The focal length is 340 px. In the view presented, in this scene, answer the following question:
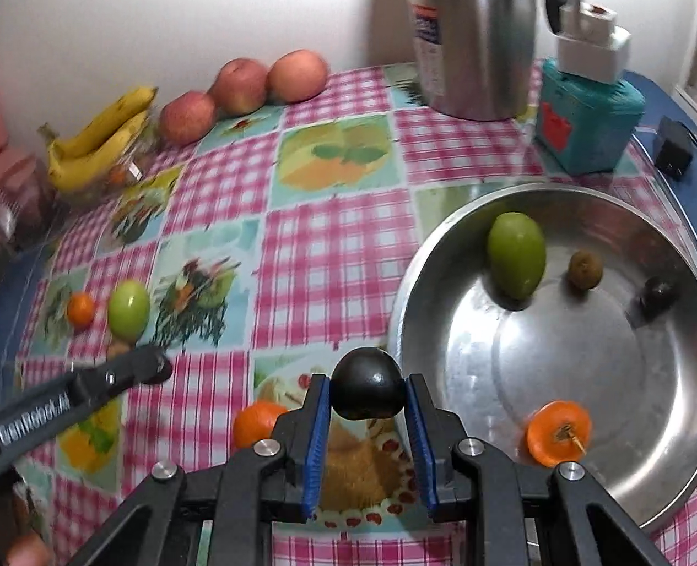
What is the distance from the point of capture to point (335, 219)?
0.264m

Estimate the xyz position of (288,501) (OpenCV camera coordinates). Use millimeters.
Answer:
(-14, 47, 62)

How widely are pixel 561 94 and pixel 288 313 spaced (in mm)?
269

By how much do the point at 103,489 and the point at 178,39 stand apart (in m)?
0.525

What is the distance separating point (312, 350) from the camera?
0.703 feet

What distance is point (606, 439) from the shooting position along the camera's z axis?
0.466 feet

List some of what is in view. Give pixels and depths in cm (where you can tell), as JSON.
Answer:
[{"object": "silver bowl", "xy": [696, 305]}, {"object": "dark plum", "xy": [368, 385], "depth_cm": 10.9}, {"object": "green fruit", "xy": [517, 255], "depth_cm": 18.2}, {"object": "bench", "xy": [322, 261], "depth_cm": 24.6}]

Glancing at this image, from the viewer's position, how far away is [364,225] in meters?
0.255

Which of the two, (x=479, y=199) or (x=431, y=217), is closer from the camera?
(x=479, y=199)

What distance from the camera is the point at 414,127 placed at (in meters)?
0.302

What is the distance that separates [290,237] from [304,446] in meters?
0.207

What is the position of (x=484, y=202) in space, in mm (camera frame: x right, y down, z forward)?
(87, -53, 202)

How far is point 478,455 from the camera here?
69 mm

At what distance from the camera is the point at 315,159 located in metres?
0.303

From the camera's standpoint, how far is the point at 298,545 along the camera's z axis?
0.154 m

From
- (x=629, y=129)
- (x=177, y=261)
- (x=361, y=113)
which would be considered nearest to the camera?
(x=629, y=129)

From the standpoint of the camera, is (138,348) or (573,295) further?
(573,295)

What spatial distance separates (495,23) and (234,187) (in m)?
0.289
